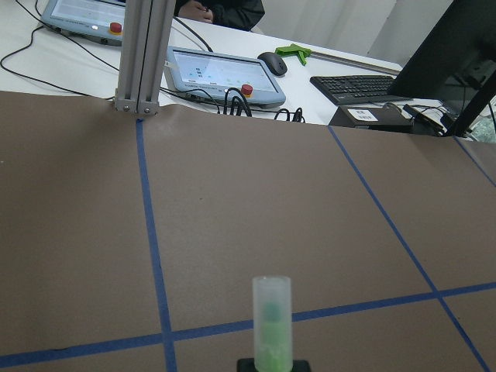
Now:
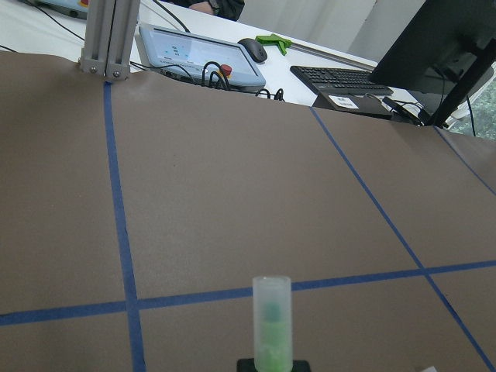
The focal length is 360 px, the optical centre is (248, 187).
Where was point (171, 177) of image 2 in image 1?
[198, 211]
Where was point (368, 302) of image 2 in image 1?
[381, 327]
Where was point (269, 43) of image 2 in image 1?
[289, 53]
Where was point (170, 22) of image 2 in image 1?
[194, 42]
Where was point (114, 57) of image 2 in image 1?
[145, 95]
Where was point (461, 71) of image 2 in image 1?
[483, 78]
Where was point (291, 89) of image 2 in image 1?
[311, 102]
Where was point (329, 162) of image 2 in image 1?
[347, 184]
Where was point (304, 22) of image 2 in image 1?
[325, 21]
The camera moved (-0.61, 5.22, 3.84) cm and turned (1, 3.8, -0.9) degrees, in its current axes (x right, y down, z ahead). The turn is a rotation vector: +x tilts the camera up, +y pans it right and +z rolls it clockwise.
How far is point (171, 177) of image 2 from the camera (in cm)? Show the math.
Same point in image 1: (198, 211)
Lens distortion: small
Without the rotation = (198, 211) rotated by (-1, -3.8, 0.9) degrees = (173, 217)
Disparity in y = 217 - 177 = 40 px
Pixels from centre = 217 - 187 = 30 px
Depth = (focal length * move down - pixels from centre * move ahead) / disparity = (360 * 5.22 - 30 * 3.84) / 40 = (1879.2 - 115.2) / 40 = 1764 / 40 = 44.1 cm
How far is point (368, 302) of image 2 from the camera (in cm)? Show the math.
Same point in image 1: (381, 327)
Lens distortion: small
Without the rotation = (381, 327) rotated by (-1, -3.8, 0.9) degrees = (353, 333)
Disparity in y = 333 - 302 = 31 px
Pixels from centre = 333 - 187 = 146 px
Depth = (focal length * move down - pixels from centre * move ahead) / disparity = (360 * 5.22 - 146 * 3.84) / 31 = (1879.2 - 560.64) / 31 = 1318.56 / 31 = 42.5 cm
